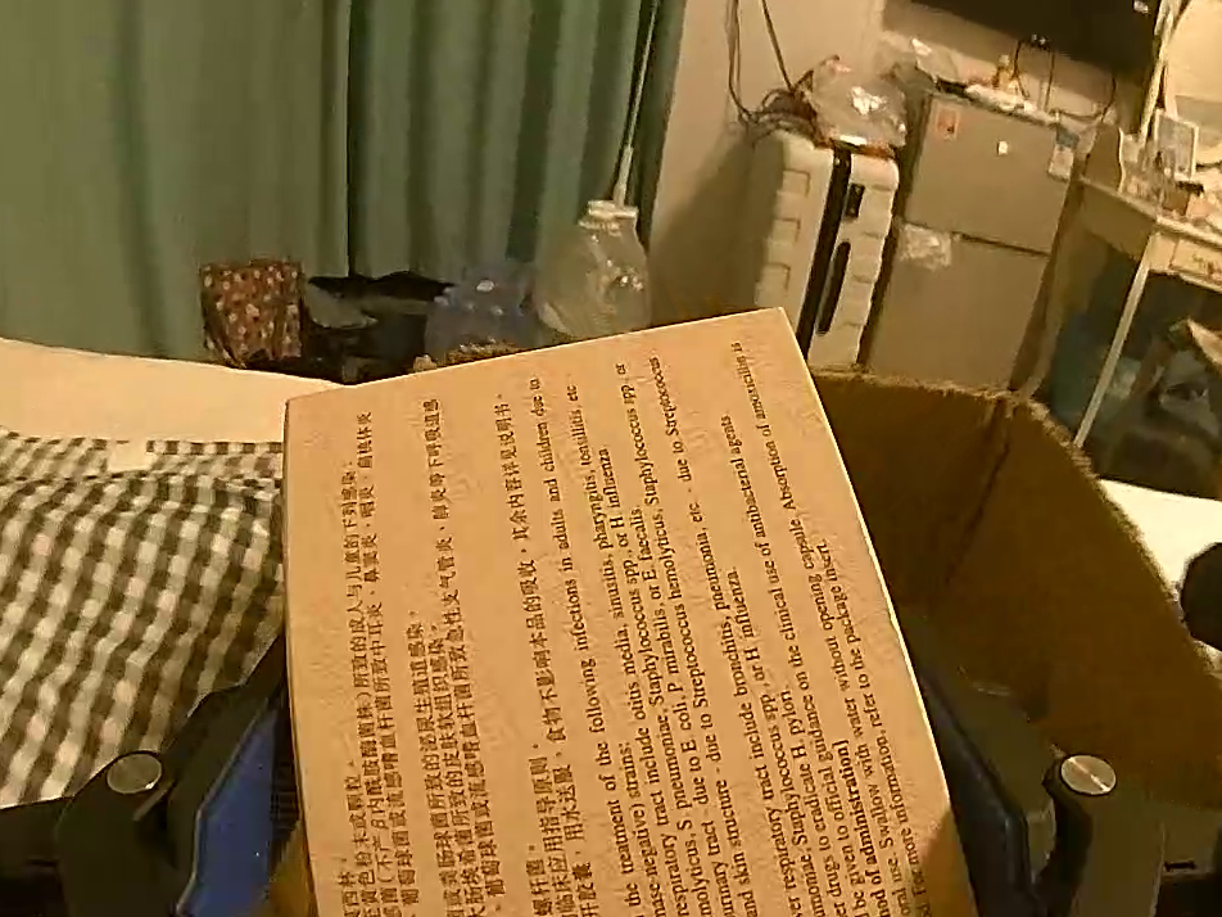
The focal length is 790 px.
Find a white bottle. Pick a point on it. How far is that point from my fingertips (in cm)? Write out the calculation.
Where the fingertips would meet: at (605, 612), depth ≈ 13.1 cm
White bottle: at (592, 276), depth ≈ 156.3 cm
Ahead = object depth − fingertip depth = 156.3 − 13.1 = 143.2 cm
Right of the fingertips ≈ -3.0 cm
Down from the fingertips ≈ -29.1 cm
Distance = √(ahead² + right² + down²) = √(143.2² + (-3.0)² + (-29.1)²) = 146.2 cm
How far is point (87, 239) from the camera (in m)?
1.04
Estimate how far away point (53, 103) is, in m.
0.87
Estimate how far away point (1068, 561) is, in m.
0.27
